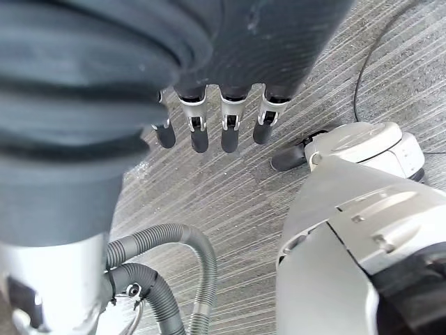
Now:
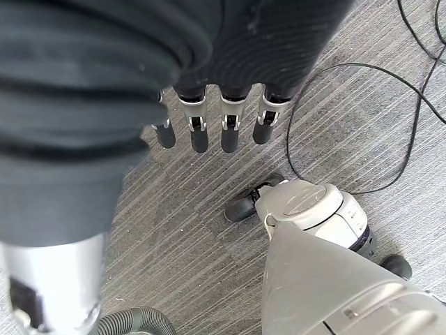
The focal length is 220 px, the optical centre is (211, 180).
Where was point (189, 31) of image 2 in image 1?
on the gripper
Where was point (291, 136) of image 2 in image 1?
[363, 80]
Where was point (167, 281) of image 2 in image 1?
[207, 218]
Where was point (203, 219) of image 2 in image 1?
[247, 165]
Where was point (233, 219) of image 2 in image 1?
[278, 168]
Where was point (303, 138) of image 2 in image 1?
[376, 84]
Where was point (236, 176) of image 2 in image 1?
[289, 123]
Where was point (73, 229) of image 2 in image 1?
on the gripper
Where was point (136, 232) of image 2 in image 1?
[183, 171]
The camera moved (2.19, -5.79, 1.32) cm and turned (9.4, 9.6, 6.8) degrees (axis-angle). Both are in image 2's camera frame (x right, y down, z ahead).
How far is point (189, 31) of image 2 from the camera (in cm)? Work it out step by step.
Match in image 1: it moves with the camera, so can't triangulate
Depth ~ 5.7 cm
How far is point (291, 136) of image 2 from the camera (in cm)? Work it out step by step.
Match in image 1: (363, 80)
Lens distortion: small
Without the rotation = (363, 80) rotated by (-9.4, -9.6, -6.8) degrees = (298, 115)
Shift in y = 115 - 136 = -21 px
Pixels from centre = 115 - 180 = -65 px
Depth = (focal length * move down - pixels from centre * move ahead) / shift = (220 * (-5.79) - (-65) * 1.32) / (-21) = (-1273.8 - (-85.8)) / (-21) = -1188 / (-21) = 56.6 cm
